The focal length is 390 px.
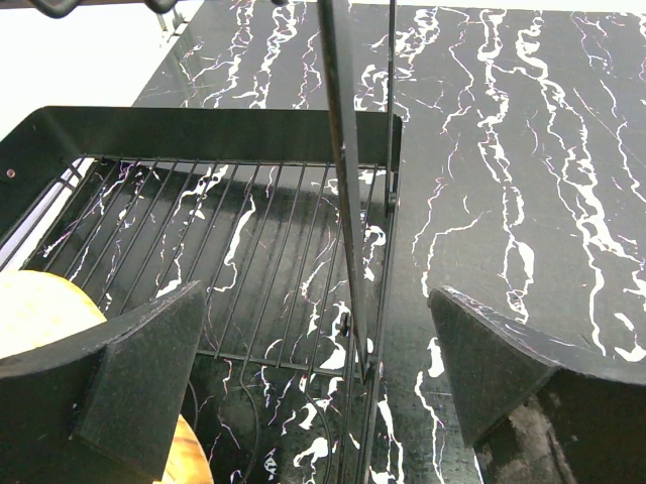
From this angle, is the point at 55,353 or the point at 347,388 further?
the point at 347,388

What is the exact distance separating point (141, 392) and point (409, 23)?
0.46 metres

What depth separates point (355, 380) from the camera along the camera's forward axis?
0.22 meters

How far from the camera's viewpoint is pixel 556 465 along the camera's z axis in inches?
2.93

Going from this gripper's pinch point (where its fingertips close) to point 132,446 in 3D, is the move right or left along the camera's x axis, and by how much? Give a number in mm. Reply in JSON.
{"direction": "left", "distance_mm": 44}

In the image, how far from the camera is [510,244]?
0.872 ft

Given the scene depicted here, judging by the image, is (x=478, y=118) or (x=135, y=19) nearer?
(x=478, y=118)

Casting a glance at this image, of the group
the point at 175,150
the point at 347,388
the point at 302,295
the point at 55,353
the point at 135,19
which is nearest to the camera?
the point at 55,353

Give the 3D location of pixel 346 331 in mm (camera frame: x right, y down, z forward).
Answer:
(13, 51, 234)

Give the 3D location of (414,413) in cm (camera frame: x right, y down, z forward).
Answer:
(4.8, 9.0, 20.9)

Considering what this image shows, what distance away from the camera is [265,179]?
1.012 feet

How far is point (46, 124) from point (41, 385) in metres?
0.32

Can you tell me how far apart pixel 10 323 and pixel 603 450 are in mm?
230

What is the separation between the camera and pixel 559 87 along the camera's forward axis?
0.36 meters

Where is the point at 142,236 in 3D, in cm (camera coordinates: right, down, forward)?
(-13.2, -0.7, 28.5)

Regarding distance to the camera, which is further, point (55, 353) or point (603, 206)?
point (603, 206)

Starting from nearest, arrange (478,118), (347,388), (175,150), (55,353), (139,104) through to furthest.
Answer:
(55,353) < (347,388) < (175,150) < (478,118) < (139,104)

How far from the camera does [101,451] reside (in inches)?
3.11

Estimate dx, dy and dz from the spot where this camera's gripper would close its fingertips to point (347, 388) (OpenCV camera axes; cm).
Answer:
(1.5, 6.0, 6.8)

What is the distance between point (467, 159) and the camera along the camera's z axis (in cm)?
31.2

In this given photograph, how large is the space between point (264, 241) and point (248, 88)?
185 mm

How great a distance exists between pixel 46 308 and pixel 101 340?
0.13 meters

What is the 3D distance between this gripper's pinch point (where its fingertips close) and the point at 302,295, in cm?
10.3

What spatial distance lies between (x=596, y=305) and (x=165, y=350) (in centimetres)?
24.7

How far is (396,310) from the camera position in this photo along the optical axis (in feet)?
0.80

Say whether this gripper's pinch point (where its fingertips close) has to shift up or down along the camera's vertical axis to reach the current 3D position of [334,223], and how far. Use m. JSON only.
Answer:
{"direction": "up", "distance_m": 0.035}

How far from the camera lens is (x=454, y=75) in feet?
1.23
